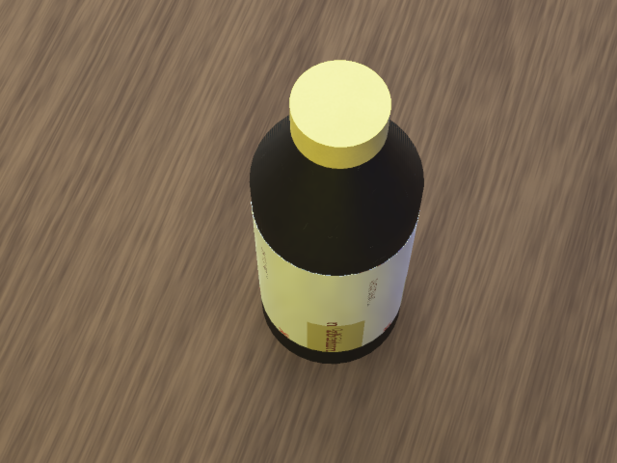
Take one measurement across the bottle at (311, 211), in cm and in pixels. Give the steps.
Real size ≈ 5.4 cm
Endpoints: (253, 211), (418, 211)
Apparent size = 418 - 253 = 165 px
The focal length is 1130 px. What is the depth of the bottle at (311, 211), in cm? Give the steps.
Depth = focal length * real size / apparent size = 1130 * 5.4 / 165 = 37.0 cm
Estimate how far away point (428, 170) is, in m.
0.497
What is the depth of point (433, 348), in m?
0.462
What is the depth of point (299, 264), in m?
0.375
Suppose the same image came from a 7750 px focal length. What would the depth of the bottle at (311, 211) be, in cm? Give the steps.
Depth = focal length * real size / apparent size = 7750 * 5.4 / 165 = 253.6 cm
